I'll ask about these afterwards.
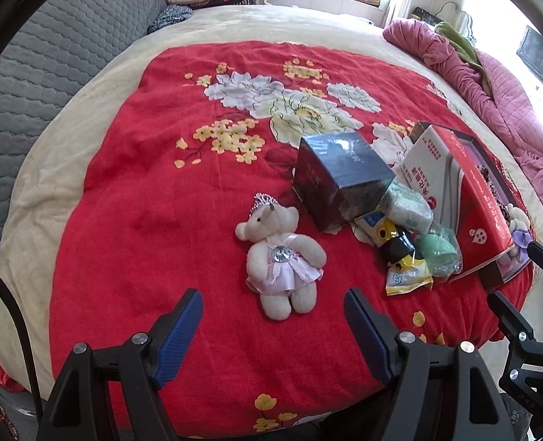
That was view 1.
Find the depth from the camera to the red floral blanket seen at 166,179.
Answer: Roughly 9.4 in.
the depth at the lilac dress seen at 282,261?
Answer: Roughly 7.3 in.
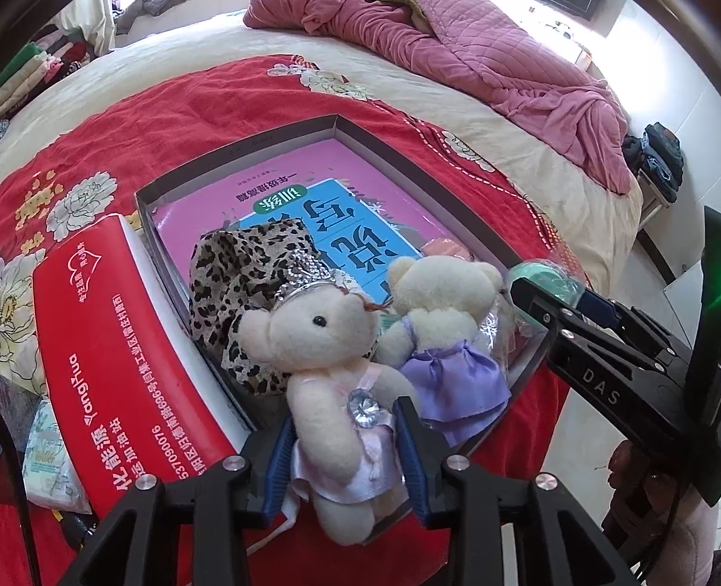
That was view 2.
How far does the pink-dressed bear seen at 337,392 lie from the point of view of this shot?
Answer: Roughly 3.9 in.
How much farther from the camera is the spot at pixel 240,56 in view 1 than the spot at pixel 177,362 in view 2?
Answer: 12.5 in.
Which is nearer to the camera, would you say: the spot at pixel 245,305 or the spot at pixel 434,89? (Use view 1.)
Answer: The spot at pixel 245,305.
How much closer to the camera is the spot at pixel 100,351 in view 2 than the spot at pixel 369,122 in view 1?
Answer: 9.8 in.
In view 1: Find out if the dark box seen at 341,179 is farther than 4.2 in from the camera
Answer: Yep.
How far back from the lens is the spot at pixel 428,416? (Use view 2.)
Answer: Roughly 5.0 in.
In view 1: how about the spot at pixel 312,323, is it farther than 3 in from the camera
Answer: Yep.
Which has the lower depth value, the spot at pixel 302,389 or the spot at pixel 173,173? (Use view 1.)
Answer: The spot at pixel 302,389.
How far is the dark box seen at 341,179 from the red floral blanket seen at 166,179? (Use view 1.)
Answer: Roughly 7.3 in.
